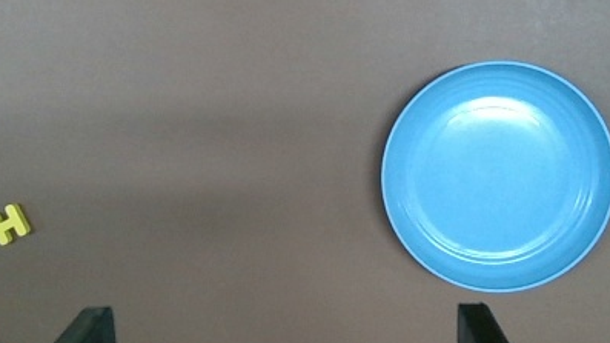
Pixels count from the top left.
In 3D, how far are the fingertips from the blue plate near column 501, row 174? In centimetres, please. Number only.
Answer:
39.0
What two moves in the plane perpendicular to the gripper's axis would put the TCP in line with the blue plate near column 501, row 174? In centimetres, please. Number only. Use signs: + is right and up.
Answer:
16.6, -4.8
